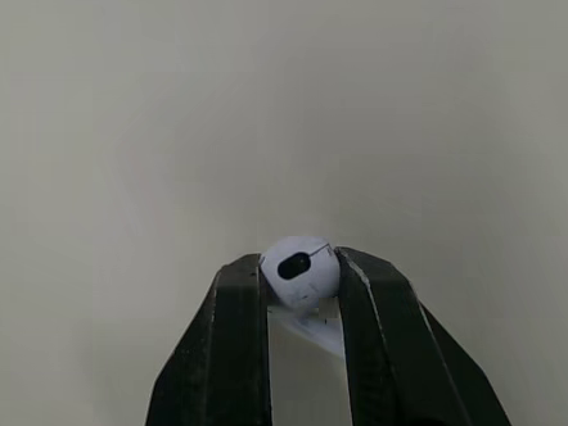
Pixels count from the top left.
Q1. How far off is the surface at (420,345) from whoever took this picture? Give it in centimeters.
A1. 7 centimeters

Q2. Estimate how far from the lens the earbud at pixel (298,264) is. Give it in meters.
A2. 0.09 meters

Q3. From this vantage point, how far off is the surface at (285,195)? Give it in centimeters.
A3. 11 centimeters

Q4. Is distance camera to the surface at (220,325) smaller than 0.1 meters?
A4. yep

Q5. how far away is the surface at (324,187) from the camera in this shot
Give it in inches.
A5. 4 inches

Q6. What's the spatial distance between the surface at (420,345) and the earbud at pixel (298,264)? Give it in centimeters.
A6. 3 centimeters

